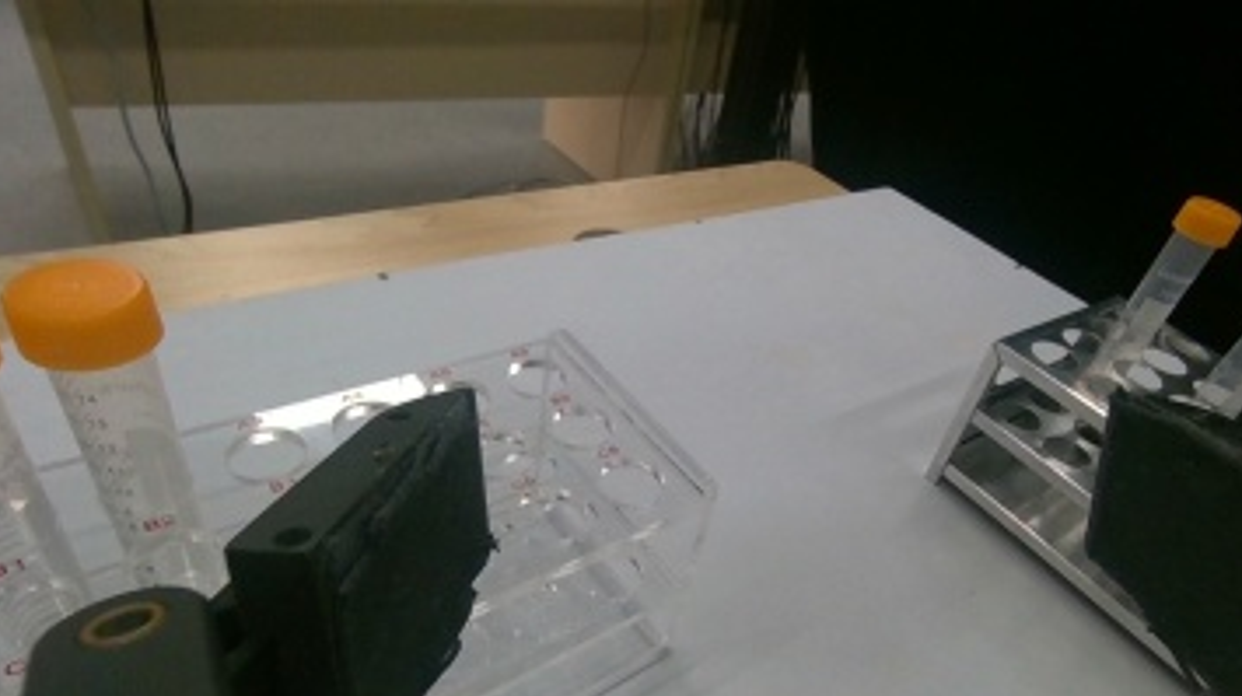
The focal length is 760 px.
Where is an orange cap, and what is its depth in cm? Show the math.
Location: (78, 302)
Edge pixels: (64, 261), (100, 368)
Apparent size = √((100 − 64)² + (368 − 261)²) = 113 px
Physical size ≈ 2.0 cm
Depth = focal length × physical size ÷ apparent size = 760 × 2.0 ÷ 113 = 13.5 cm
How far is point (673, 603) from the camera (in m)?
0.222
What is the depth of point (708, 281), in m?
0.428
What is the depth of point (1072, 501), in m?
0.306
